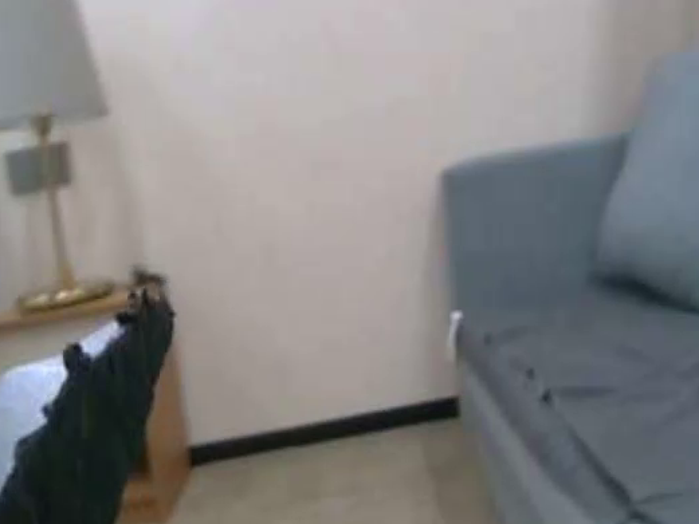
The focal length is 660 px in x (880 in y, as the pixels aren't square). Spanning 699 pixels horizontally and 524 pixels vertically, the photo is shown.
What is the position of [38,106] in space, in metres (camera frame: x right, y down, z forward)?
(-0.730, -0.272, 1.607)

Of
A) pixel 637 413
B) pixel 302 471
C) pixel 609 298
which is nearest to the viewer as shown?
pixel 637 413

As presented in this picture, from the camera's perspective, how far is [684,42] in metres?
1.897

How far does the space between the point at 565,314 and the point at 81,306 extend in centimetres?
115.3

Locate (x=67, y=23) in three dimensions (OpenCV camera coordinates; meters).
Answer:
(-0.682, -0.434, 1.667)

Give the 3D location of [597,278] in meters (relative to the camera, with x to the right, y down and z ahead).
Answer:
(0.677, 0.034, 1.745)

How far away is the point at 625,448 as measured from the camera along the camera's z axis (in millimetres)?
759

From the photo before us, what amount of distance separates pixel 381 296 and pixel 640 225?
77.1 cm

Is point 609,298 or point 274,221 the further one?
point 274,221

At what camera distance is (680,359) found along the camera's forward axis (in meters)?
1.018

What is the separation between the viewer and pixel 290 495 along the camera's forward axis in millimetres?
1689

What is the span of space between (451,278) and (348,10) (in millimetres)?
644

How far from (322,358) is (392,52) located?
0.702 metres

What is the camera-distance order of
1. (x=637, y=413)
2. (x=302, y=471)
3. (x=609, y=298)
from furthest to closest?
(x=302, y=471) → (x=609, y=298) → (x=637, y=413)

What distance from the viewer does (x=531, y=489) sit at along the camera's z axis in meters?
0.954

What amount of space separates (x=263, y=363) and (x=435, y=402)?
0.528 meters

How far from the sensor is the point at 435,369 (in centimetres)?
197.2

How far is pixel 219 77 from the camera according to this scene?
1.924 m

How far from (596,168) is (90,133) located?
142.3 cm

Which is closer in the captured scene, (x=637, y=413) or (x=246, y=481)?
(x=637, y=413)

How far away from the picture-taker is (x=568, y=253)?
175.7cm

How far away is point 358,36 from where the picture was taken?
1.912 meters

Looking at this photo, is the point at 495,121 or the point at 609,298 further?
the point at 495,121
